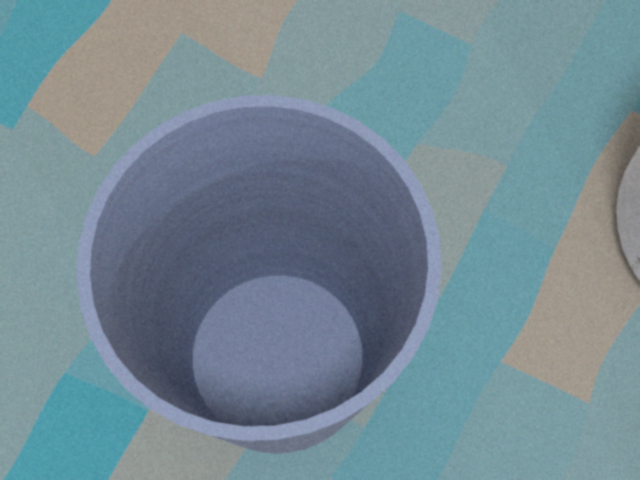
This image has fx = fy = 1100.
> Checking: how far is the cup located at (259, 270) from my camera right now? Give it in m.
Depth: 0.340 m.
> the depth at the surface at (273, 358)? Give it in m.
Looks like 0.335 m.
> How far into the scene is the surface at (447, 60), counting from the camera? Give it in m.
Close to 0.374 m.
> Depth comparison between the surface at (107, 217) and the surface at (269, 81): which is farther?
Probably the surface at (269, 81).
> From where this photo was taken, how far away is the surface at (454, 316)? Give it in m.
Roughly 0.343 m.
